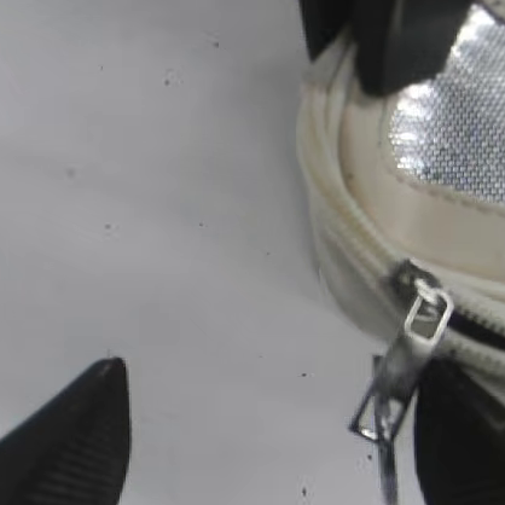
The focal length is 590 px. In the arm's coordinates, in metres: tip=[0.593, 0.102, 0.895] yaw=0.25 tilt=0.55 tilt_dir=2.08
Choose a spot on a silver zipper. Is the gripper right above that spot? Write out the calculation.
Silver zipper: at (395, 381)
Going straight down, the gripper lands at: (312, 377)
Error right in the image ~ 0.026 m
Error up in the image ~ 0.007 m
Image right, in the arm's axes = (cos(yaw), sin(yaw)) = (cos(0.25), sin(0.25)) = (0.969, 0.247)
Image up, in the arm's axes = (-sin(yaw), cos(yaw)) = (-0.247, 0.969)
Move = error right * image right + error up * image up = 0.026 * (0.969, 0.247) + 0.007 * (-0.247, 0.969) = (0.023, 0.013) m
New position = tip + move = (0.593, 0.102) + (0.023, 0.013) = (0.616, 0.115) m
Distance to move = sqrt(0.023**2 + 0.013**2) = 0.026 m
Lined up (within 0.02 m)? 0.026 >= 0.02, so no
